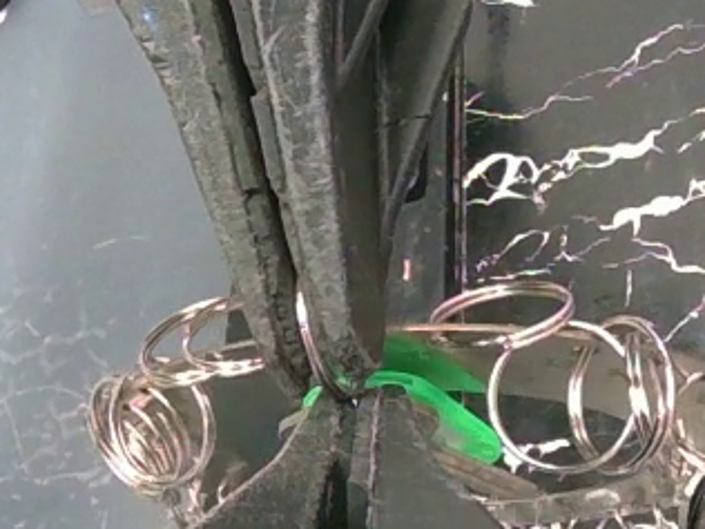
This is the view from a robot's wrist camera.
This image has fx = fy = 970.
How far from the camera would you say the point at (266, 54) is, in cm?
The point at (266, 54) sits about 12 cm away.
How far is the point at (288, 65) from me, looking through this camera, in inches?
Estimated at 5 in.
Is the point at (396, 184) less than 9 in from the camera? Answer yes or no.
Yes.
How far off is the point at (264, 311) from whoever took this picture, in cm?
About 12 cm.
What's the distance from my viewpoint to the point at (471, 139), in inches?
It's about 18 in away.
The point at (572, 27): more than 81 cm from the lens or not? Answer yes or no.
No.
